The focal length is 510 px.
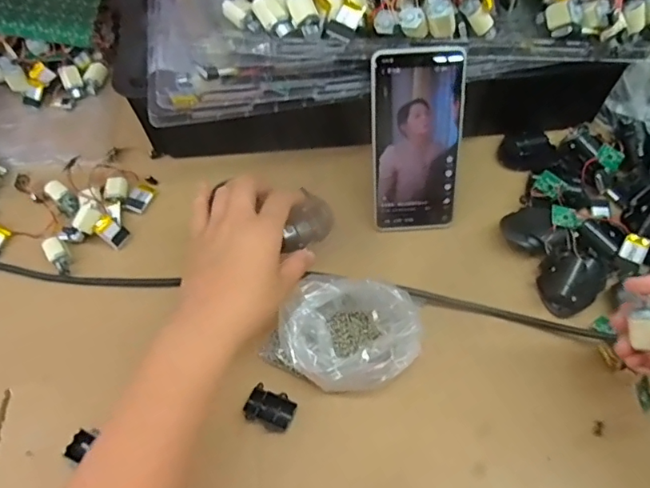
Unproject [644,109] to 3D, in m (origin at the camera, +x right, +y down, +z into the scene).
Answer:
(0.336, -0.142, 0.528)

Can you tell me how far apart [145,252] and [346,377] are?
0.237 meters

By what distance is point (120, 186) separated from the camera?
53.1cm

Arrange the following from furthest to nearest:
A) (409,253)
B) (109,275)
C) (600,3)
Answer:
(409,253) → (109,275) → (600,3)

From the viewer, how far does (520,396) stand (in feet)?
1.433

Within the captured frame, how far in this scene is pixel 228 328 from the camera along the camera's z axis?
1.213 feet

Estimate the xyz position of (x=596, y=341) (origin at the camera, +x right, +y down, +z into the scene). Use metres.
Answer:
(0.225, 0.081, 0.418)

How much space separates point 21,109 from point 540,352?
625 mm

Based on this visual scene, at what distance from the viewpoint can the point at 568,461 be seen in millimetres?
413

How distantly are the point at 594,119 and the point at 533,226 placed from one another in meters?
0.174

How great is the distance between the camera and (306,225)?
1.495ft

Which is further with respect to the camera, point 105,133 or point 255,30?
point 105,133

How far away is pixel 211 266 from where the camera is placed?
386 mm

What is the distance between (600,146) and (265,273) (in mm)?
367

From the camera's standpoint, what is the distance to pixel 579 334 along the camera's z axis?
0.426m

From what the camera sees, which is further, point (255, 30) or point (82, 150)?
point (82, 150)

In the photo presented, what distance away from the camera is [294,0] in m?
0.415

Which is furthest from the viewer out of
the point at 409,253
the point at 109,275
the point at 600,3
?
the point at 409,253

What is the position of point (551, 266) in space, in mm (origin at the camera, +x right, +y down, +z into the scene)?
(202, 20, 452)

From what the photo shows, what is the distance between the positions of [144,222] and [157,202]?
2.8cm

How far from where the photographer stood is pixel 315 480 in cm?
42.4

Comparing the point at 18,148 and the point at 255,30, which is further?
the point at 18,148

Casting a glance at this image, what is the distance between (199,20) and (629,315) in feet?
1.371
